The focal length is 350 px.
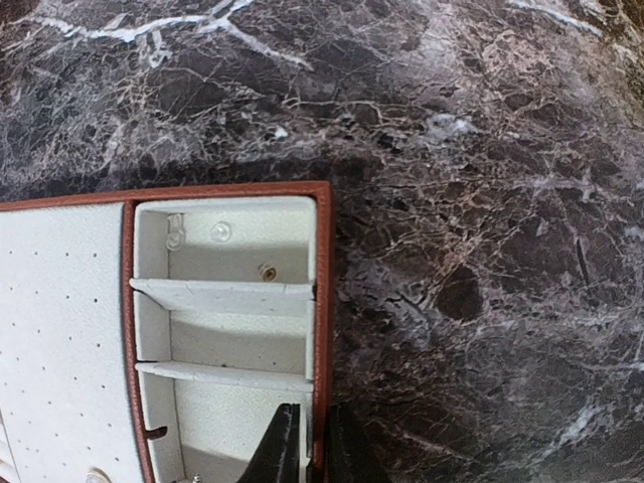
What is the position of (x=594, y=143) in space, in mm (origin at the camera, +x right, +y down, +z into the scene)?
(105, -37, 95)

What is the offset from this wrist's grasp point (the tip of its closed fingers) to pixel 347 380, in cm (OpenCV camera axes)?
(1.1, -0.7, 1.2)

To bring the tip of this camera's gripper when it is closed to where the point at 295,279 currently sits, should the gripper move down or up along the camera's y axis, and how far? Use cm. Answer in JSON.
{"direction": "up", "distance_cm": 4.1}

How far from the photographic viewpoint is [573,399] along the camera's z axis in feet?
0.307

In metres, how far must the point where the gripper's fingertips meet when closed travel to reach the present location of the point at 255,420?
0.024

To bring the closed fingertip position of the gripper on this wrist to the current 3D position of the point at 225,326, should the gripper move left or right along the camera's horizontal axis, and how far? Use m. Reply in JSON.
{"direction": "left", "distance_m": 0.028}

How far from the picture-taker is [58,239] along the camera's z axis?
0.318ft

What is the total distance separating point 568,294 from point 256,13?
0.155 metres

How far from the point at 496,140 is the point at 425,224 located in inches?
1.54

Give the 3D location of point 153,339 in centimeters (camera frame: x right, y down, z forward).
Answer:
(-5.1, 3.1, 9.9)

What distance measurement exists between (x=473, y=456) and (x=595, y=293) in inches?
2.88

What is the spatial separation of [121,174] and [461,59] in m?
0.134

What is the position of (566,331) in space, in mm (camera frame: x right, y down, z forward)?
(89, 31, 95)

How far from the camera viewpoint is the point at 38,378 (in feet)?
0.318

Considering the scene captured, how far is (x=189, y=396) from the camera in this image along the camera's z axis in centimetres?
10.8

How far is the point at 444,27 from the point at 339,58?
42 mm

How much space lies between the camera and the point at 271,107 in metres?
0.111

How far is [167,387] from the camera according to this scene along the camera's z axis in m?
0.104

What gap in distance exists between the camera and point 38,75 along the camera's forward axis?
0.130m

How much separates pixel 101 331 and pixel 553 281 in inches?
5.90

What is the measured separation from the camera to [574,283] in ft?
0.314

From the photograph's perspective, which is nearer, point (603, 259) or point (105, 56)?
point (603, 259)

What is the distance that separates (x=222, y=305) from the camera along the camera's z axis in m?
0.098

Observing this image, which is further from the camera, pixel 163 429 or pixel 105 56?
pixel 105 56
